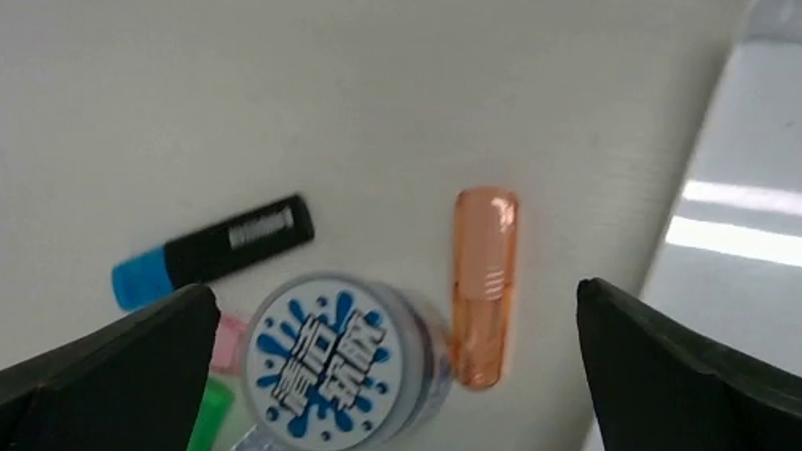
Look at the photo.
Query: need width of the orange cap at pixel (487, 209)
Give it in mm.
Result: About 24 millimeters.
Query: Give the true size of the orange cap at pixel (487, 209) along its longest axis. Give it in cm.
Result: About 8.5 centimeters.
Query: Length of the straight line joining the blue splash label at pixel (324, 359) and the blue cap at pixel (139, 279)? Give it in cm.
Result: About 13.7 centimeters.
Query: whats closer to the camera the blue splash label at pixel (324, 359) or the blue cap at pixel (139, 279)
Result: The blue splash label.
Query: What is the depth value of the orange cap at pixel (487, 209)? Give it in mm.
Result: About 270 millimeters.
